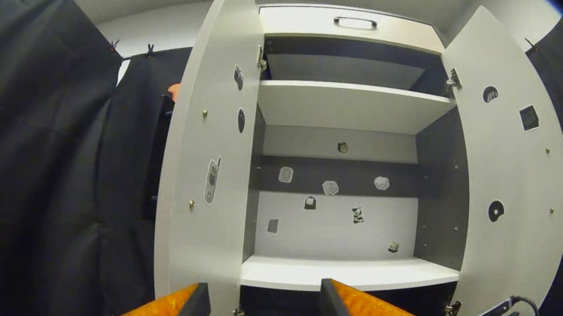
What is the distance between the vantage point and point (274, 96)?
0.575 m

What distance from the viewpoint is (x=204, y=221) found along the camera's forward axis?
0.228 metres

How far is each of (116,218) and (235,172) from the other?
2.668ft

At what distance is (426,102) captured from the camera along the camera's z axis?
1.643ft

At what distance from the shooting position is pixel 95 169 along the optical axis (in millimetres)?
764

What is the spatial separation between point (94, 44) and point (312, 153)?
3.662ft

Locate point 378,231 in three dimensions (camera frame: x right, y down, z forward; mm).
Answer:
(302, 249, 658)

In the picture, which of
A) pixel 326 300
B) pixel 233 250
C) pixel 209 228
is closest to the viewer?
pixel 326 300

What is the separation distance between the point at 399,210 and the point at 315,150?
0.341m

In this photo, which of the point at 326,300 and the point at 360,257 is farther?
the point at 360,257

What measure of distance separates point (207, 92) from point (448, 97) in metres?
0.586

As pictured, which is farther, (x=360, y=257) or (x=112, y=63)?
(x=112, y=63)

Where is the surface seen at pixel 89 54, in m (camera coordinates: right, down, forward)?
(-0.836, -0.557, 0.710)

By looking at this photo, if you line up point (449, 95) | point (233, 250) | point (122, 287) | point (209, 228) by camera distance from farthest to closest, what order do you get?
1. point (122, 287)
2. point (449, 95)
3. point (233, 250)
4. point (209, 228)

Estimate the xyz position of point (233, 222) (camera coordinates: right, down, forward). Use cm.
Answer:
(-7.1, 10.9, 33.7)

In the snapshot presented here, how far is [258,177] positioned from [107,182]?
2.212 ft

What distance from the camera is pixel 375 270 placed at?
478mm

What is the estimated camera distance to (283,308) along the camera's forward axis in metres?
0.574

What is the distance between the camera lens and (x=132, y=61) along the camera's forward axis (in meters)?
1.067

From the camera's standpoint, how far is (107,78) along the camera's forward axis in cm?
87.7

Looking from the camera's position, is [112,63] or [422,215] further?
[112,63]

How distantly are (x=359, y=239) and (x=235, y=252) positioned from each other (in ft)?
1.481

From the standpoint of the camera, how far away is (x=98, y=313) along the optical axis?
0.553 m
